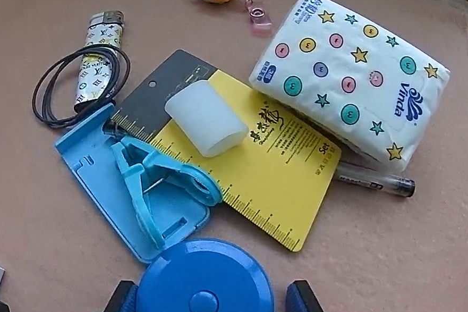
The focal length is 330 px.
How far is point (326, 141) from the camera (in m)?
0.135
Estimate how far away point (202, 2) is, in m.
0.195
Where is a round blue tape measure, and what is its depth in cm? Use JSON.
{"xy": [204, 304], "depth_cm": 11.1}
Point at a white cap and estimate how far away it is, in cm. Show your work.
Pixel: (204, 116)
Edge pixels: (186, 135), (226, 102)
Apparent size = √((226 − 186)² + (135 − 102)²) = 52 px
Real size ≈ 2.1 cm
Depth = focal length × real size / apparent size = 330 × 2.1 / 52 = 13.3 cm
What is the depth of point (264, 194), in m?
0.130
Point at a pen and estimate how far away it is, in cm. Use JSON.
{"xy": [375, 183], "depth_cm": 13.3}
